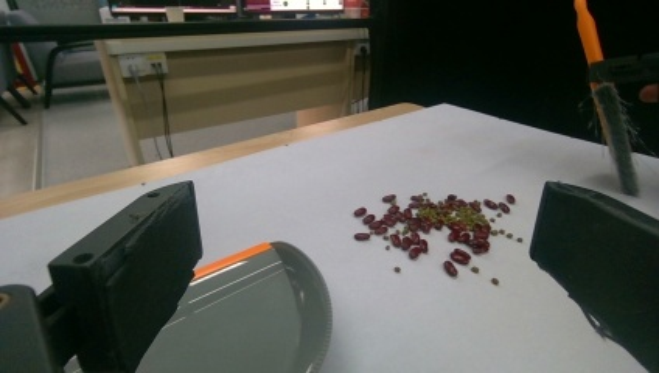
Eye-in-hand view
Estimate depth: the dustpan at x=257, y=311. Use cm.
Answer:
about 23.3 cm
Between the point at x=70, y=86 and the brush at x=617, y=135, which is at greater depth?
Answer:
the point at x=70, y=86
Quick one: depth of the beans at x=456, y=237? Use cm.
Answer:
about 31.1 cm
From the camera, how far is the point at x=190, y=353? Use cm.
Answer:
about 20.4 cm
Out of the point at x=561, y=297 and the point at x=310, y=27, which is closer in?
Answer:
the point at x=561, y=297
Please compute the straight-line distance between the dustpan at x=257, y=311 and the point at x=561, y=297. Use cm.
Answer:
about 22.5 cm
